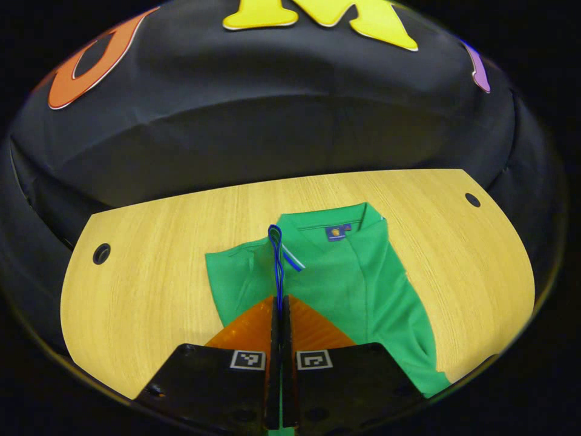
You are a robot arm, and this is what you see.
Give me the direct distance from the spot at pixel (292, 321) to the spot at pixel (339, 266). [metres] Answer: 0.139 metres
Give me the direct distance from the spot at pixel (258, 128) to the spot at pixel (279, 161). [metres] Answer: 0.086 metres
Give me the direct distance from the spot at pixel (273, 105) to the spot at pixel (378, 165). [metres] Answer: 0.262 metres
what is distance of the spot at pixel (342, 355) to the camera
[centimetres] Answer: 6.0 centimetres
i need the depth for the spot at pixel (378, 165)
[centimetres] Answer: 38.2 centimetres
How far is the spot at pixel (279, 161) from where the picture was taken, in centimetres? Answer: 34.6 centimetres
